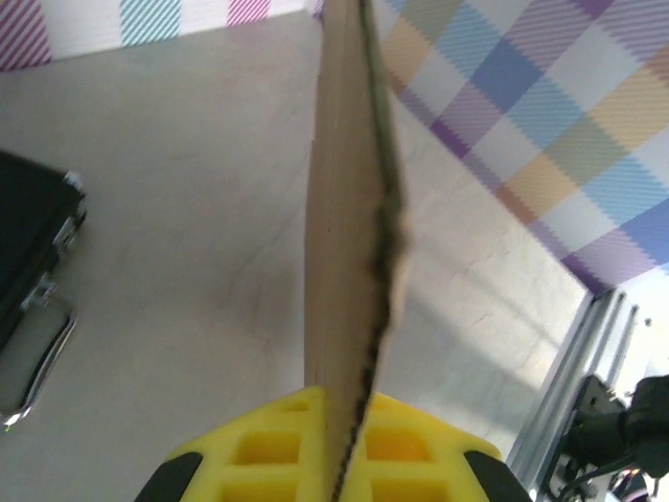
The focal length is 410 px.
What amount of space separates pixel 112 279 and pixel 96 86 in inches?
10.33

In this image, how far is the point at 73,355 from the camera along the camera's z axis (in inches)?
13.91

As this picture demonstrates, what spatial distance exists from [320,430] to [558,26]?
0.723 m

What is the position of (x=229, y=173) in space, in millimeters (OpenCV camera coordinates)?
(-124, -99, 512)

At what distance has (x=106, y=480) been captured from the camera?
32.1cm

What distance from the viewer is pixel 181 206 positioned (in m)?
0.463

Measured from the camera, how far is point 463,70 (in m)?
0.715

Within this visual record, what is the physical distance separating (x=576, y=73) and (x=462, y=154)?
0.746 feet

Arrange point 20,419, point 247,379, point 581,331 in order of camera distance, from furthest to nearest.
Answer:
point 581,331 > point 247,379 > point 20,419

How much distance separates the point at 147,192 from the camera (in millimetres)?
456

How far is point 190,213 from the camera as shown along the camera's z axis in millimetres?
464

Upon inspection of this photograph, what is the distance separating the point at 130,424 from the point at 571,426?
0.514 meters

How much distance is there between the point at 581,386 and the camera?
1.855 ft

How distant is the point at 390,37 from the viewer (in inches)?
30.35

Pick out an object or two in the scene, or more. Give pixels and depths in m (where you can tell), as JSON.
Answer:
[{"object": "pale table", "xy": [189, 157], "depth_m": 0.500}, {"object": "paper box", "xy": [350, 209]}, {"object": "black case", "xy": [26, 241], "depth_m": 0.323}, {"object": "checked wall", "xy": [544, 126], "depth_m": 0.672}]

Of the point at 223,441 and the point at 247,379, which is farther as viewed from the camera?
the point at 247,379

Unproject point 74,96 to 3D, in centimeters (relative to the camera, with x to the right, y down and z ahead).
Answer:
(-29.9, -18.3, 47.9)
